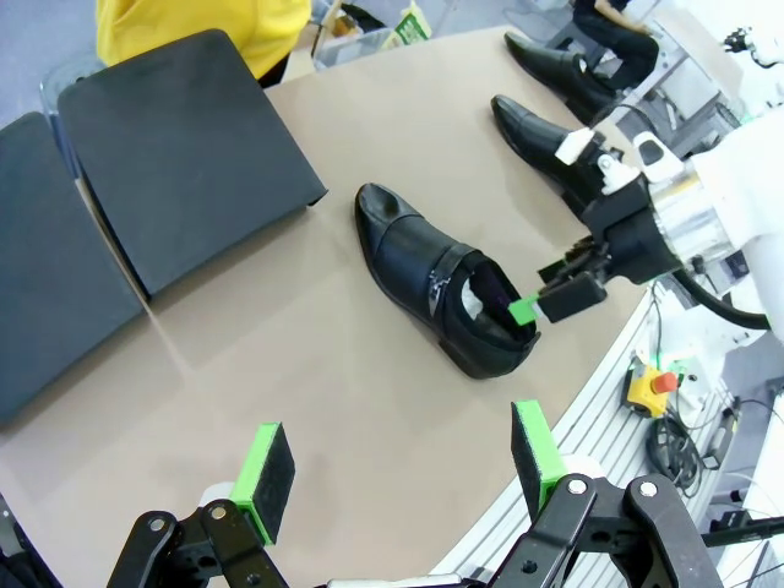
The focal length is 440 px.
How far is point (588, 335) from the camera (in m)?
0.602
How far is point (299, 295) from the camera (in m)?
0.476
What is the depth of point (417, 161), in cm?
60.4
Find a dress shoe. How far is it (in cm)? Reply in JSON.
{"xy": [431, 275], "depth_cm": 46.3}
